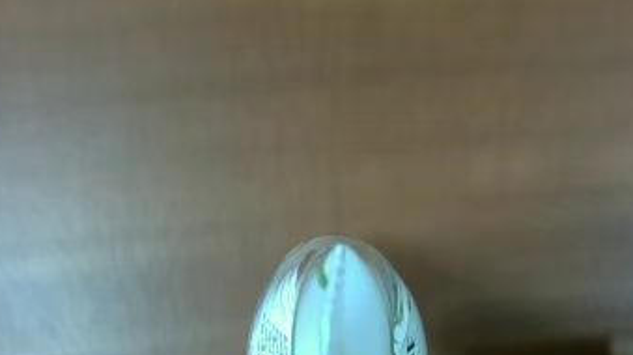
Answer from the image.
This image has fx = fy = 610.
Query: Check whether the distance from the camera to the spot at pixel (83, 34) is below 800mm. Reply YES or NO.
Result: YES
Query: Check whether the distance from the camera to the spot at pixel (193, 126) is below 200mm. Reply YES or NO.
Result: NO
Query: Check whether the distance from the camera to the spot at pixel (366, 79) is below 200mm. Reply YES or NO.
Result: NO
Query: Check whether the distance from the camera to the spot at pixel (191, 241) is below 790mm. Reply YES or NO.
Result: YES
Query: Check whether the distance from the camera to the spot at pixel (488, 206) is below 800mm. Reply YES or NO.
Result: YES
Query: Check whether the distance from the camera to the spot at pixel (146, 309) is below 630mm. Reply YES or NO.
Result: YES
